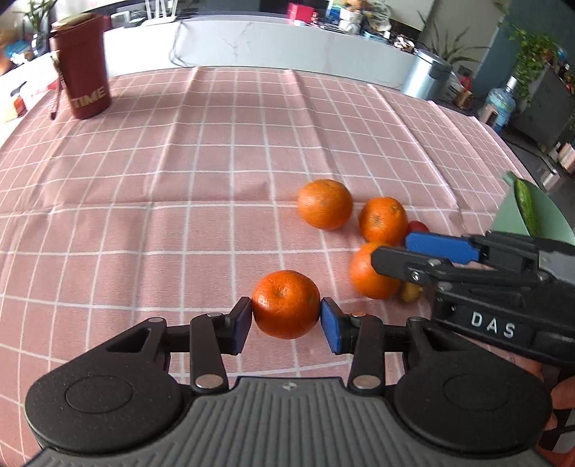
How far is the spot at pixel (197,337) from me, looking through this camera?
8.4 centimetres
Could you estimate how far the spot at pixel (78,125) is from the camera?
27.6 centimetres
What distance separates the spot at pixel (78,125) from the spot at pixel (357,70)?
172.5 centimetres
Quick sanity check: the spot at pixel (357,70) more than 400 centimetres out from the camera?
no
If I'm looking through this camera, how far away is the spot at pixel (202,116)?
31.3 centimetres
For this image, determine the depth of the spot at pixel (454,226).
27.6 centimetres
